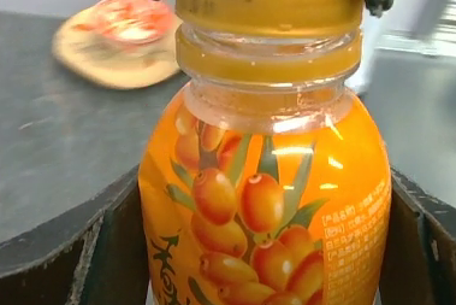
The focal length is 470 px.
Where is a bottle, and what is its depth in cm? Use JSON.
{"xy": [265, 181], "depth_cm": 9.3}
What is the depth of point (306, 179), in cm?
9.5
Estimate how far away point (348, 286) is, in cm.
10.2
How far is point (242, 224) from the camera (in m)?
0.093
